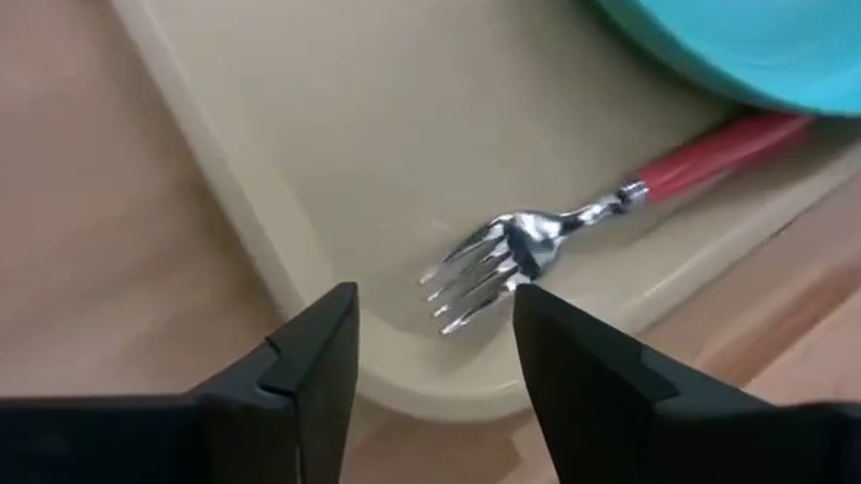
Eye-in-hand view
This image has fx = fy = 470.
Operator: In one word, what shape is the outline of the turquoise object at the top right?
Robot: round
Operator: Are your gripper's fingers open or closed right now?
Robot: open, with a gap between
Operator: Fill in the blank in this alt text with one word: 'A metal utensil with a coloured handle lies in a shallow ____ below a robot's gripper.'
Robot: tray
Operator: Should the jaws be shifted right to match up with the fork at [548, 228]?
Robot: yes
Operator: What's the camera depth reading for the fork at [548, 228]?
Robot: 17.9 cm
